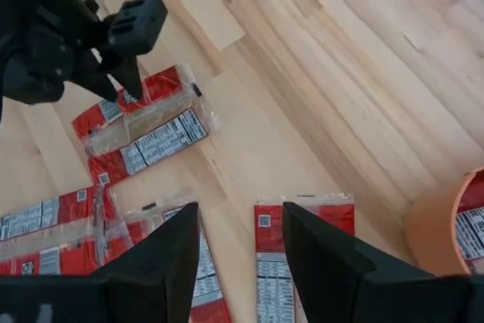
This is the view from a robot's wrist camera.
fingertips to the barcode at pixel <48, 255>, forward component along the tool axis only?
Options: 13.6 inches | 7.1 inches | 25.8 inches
7.1 inches
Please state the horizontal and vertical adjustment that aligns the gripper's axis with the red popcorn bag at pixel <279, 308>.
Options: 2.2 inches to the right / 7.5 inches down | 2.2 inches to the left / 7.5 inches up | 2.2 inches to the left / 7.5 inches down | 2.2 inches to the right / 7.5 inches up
2.2 inches to the right / 7.5 inches down
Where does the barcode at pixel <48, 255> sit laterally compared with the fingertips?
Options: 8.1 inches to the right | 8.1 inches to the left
8.1 inches to the left
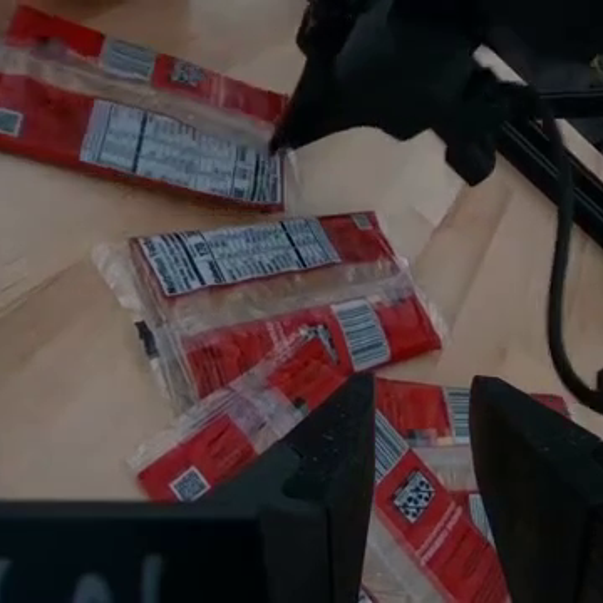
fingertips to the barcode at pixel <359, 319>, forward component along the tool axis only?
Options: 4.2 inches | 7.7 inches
7.7 inches
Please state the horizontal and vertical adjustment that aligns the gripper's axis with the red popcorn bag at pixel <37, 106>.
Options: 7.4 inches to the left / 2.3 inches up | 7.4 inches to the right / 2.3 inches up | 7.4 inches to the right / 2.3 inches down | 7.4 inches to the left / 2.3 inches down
7.4 inches to the left / 2.3 inches up
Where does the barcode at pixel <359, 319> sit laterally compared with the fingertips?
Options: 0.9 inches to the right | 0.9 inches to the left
0.9 inches to the left
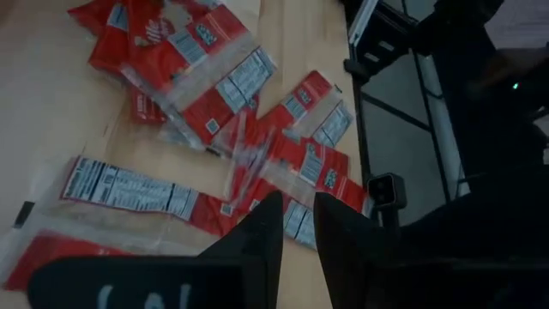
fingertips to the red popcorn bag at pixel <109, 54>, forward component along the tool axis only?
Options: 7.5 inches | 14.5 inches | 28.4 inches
7.5 inches
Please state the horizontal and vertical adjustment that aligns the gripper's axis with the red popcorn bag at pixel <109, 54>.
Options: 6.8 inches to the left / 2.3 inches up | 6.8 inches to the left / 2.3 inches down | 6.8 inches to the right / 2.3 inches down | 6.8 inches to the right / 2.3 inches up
6.8 inches to the left / 2.3 inches up
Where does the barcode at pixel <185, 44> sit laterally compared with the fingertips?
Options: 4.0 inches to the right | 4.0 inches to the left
4.0 inches to the left
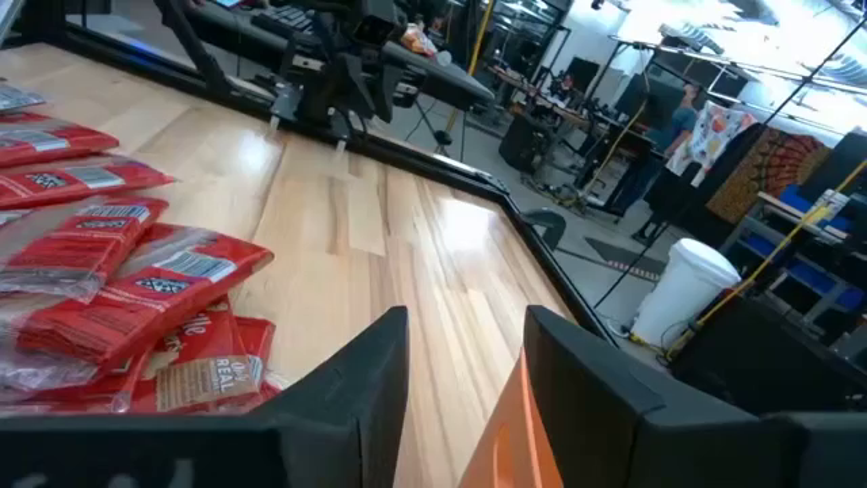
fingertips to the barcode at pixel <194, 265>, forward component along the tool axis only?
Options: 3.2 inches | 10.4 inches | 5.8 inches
5.8 inches
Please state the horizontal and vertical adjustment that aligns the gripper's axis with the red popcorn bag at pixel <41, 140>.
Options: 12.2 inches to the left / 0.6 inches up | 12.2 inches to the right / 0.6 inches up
12.2 inches to the left / 0.6 inches up
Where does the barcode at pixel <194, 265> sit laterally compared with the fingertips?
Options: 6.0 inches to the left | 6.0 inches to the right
6.0 inches to the left
